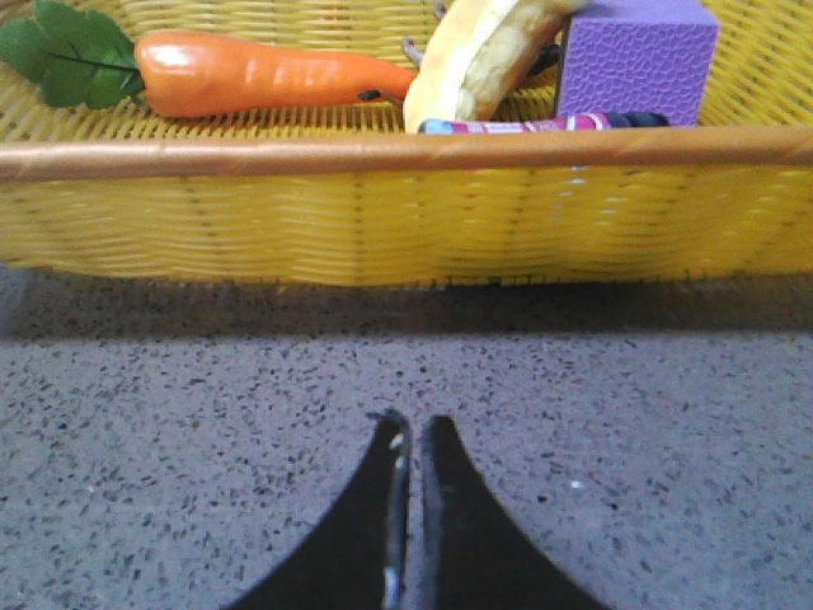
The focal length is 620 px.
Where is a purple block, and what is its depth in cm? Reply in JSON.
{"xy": [635, 57], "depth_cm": 27.1}
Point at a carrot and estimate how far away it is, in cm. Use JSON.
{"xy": [268, 71], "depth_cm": 30.3}
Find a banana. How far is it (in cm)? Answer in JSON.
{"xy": [489, 52], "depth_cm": 28.1}
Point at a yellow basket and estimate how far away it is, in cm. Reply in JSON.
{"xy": [407, 210], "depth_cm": 17.5}
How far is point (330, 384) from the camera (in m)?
0.188
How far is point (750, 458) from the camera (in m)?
0.172
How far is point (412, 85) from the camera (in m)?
0.303
